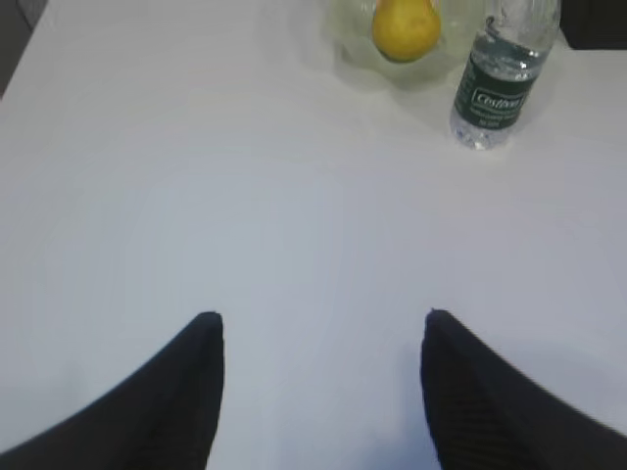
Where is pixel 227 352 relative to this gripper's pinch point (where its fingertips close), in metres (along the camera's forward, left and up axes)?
(0.207, 0.060, -0.059)

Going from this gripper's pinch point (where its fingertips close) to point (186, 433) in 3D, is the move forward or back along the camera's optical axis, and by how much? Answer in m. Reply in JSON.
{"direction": "back", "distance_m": 0.030}

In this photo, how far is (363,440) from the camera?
0.296m

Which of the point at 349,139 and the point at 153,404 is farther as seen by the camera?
the point at 349,139

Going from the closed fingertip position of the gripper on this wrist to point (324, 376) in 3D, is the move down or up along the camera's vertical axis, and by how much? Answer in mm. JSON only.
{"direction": "down", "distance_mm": 72}

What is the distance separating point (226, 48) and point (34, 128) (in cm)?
20.7

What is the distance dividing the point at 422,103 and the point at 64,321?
365mm

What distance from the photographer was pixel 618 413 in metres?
0.307

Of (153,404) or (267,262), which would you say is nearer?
(153,404)

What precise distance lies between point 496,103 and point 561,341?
19.1cm

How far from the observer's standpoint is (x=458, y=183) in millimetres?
417

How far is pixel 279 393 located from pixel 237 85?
31.2 cm

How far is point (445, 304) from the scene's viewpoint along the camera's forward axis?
13.77 inches

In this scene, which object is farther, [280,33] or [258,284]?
[280,33]

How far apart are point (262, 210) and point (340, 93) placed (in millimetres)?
163

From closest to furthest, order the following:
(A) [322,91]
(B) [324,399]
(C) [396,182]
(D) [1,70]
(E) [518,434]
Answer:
(E) [518,434] → (B) [324,399] → (C) [396,182] → (A) [322,91] → (D) [1,70]

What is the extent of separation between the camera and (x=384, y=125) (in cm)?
45.9

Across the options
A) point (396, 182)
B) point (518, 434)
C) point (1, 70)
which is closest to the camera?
point (518, 434)

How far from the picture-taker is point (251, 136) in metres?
0.450

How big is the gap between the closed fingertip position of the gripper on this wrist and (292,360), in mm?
215

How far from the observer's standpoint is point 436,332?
0.106 m

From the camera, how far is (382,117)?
18.33 inches

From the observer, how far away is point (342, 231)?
1.269 ft

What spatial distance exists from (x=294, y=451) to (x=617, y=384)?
0.702 ft

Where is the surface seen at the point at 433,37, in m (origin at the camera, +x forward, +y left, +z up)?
(0.482, -0.119, 0.180)

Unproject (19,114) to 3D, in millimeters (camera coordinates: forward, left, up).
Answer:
(462, 279, 100)

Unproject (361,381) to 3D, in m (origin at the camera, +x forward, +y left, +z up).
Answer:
(0.317, -0.031, -0.106)
